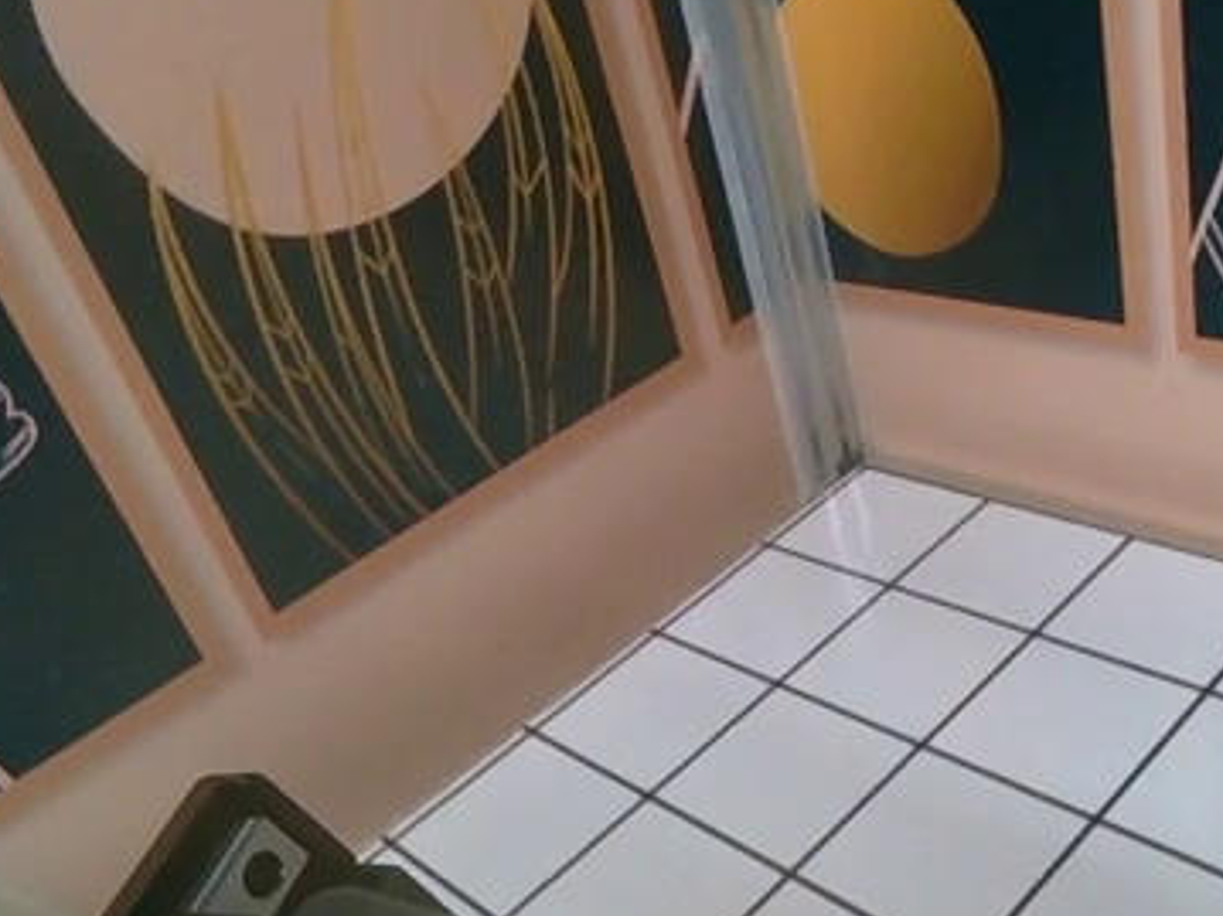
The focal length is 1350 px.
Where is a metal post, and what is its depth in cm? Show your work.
Position in the image: (768, 141)
Opposite edges: (712, 133), (795, 113)
Apparent size = √((795 - 712)² + (133 - 113)²) = 85 px
Physical size ≈ 5.3 cm
Depth = focal length × physical size / apparent size = 1350 × 5.3 / 85 = 84.2 cm
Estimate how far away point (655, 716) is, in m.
0.744
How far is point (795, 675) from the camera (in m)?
0.746
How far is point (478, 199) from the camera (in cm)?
73.2
